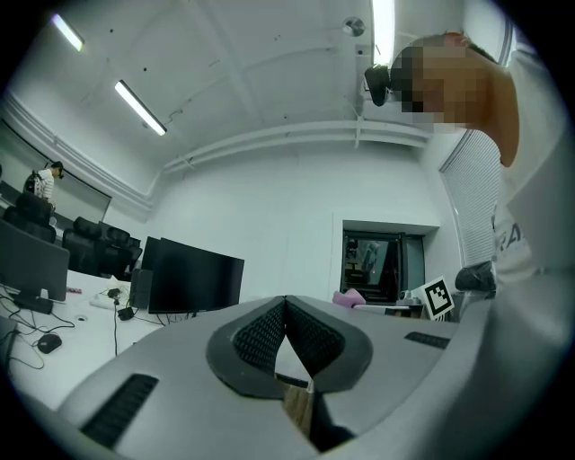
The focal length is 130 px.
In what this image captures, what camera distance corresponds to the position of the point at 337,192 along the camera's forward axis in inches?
60.70

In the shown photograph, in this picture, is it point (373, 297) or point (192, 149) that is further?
point (192, 149)

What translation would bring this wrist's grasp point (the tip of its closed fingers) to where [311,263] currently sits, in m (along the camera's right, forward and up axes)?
(0.249, 1.243, -0.296)

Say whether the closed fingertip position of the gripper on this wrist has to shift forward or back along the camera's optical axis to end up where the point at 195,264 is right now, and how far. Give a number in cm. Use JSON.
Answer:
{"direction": "forward", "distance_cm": 54.9}

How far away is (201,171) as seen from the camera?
251.5 cm

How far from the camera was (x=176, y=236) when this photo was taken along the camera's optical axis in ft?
6.790

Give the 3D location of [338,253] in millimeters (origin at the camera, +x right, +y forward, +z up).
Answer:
(509, 1268, -237)

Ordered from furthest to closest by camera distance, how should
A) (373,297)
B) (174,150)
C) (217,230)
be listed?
(174,150) > (217,230) > (373,297)

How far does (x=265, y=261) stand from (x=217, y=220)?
3.312 ft

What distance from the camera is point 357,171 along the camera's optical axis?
1579 millimetres

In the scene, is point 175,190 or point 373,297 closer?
point 373,297

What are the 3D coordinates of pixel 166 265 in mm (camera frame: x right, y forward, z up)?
(-572, 516, -172)

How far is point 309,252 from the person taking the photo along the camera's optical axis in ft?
4.583

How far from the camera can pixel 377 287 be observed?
54.87 inches

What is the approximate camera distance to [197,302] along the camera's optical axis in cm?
63.3

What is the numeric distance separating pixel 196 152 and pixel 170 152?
1.385 metres

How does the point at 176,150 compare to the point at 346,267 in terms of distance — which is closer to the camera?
the point at 346,267

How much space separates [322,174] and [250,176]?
110.4 centimetres

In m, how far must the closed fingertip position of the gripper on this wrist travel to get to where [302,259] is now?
1.318

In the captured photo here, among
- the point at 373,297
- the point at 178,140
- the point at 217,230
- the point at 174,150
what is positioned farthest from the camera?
the point at 174,150

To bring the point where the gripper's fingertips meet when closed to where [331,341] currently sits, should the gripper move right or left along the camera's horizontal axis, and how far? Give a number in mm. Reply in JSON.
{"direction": "right", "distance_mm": 20}

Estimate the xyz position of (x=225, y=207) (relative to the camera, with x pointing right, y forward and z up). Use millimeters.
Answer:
(-908, 1938, 341)

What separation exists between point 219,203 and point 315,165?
1.555m

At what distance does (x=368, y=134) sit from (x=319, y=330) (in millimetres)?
2074

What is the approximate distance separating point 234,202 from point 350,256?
1733 mm

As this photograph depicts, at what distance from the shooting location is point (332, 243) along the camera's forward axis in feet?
4.348

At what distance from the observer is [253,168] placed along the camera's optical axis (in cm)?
205.9
